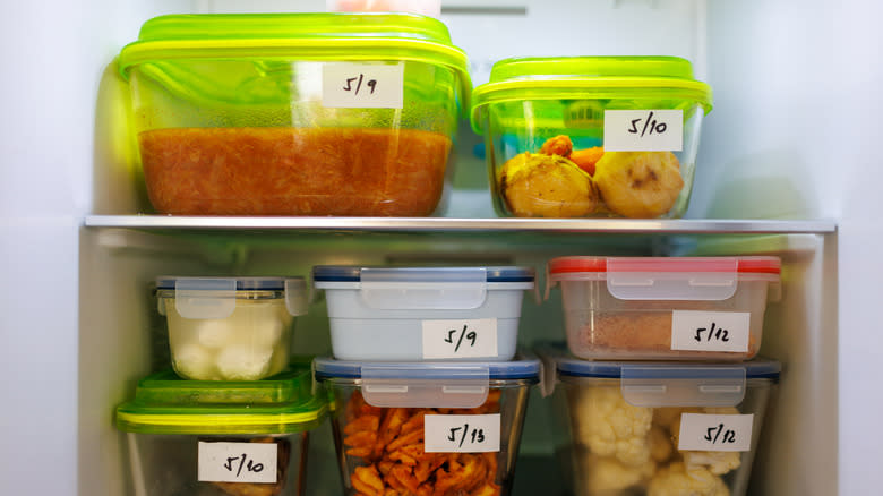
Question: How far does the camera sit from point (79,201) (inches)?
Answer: 20.7 inches

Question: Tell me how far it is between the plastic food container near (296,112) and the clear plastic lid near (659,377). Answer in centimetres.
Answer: 30.1 centimetres

